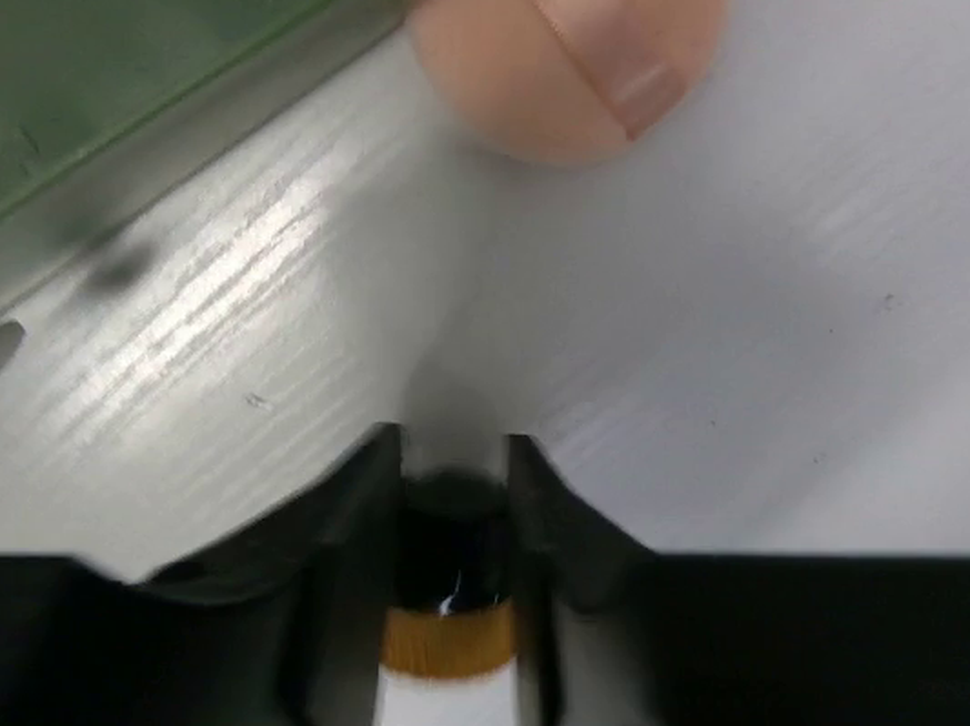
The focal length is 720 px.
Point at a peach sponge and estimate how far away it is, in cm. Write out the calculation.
Location: (563, 22)
Opposite edges: (414, 43), (717, 43)
Span in the image = 717 − 414 = 303 px
Actual span ≈ 5.7 cm
Distance from the camera = focal length × actual span ÷ span in the image = 720 × 5.7 ÷ 303 = 13.5 cm
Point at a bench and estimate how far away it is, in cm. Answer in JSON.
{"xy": [807, 286], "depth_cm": 15.5}
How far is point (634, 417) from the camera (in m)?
0.162
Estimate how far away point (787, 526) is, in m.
0.174
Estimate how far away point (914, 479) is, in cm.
17.2
